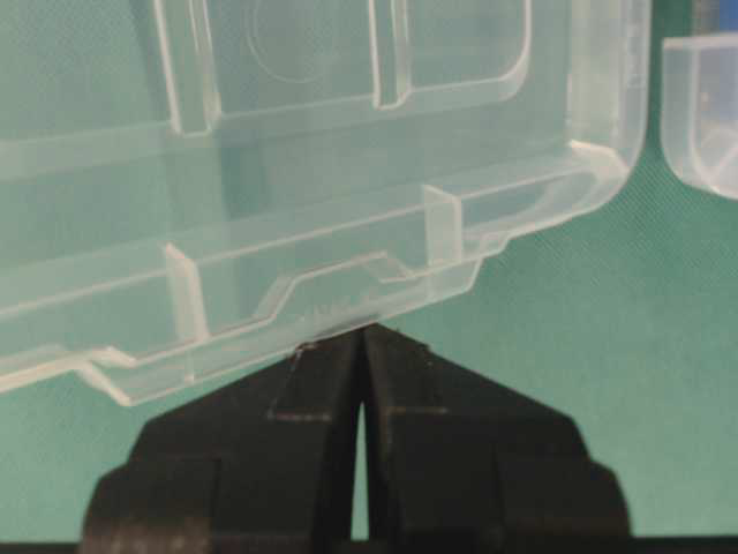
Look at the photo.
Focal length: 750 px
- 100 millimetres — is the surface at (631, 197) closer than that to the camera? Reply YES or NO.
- NO.
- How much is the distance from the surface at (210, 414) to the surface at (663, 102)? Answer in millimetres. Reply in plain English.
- Straight-line distance, the surface at (210, 414) to the surface at (663, 102): 199 millimetres.
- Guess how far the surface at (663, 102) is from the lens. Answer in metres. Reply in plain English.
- The surface at (663, 102) has a depth from the camera of 0.237 metres.
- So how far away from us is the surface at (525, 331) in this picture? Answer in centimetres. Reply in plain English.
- The distance from the camera to the surface at (525, 331) is 25.0 centimetres.
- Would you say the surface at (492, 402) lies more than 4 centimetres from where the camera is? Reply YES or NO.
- YES.
